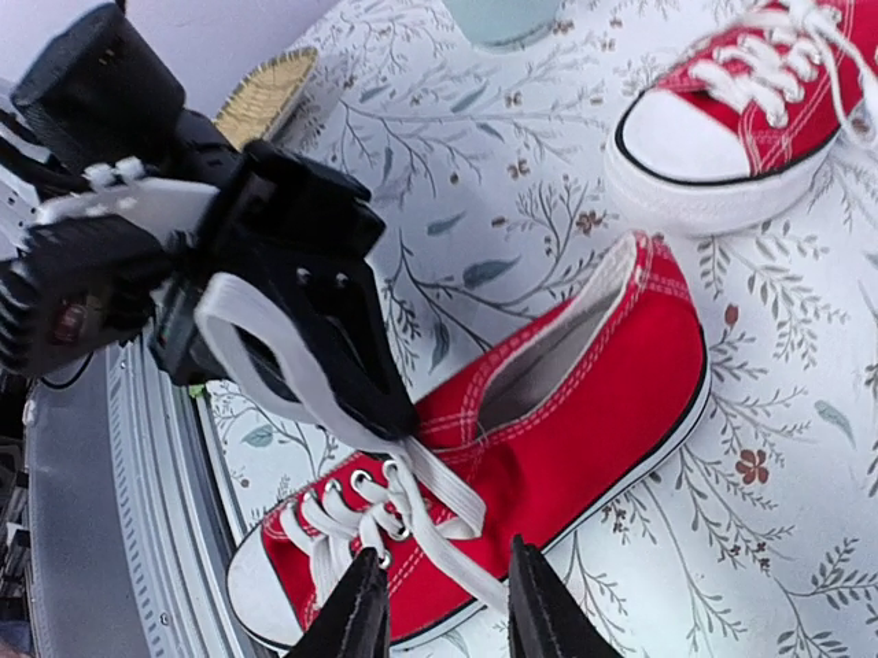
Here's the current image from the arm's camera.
Operator: Which way is the red shoe near (574, 407) from the gripper, left or right?
Robot: right
